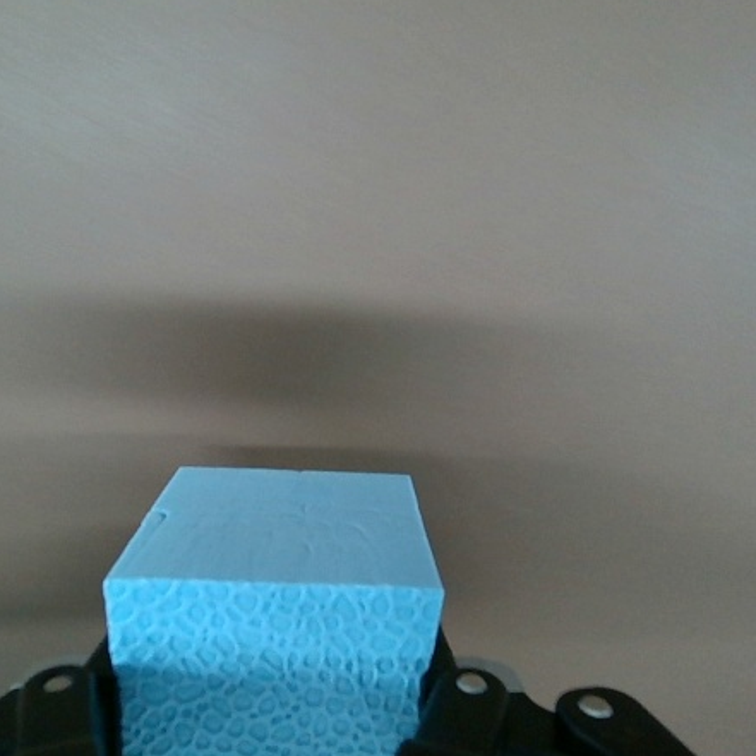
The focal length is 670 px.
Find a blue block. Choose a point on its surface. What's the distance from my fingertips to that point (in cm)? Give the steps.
Where the fingertips would meet: at (282, 620), depth ≈ 16.4 cm
Blue block: at (275, 597), depth ≈ 11.9 cm
Ahead = object depth - fingertip depth = 11.9 - 16.4 = -4.5 cm
Right of the fingertips ≈ 0.2 cm
Down from the fingertips ≈ -2.1 cm
Total distance = √(ahead² + right² + down²) = √((-4.5)² + 0.2² + (-2.1)²) = 5.0 cm
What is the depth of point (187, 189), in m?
0.197
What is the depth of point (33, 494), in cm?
21.2
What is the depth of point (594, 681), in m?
0.255
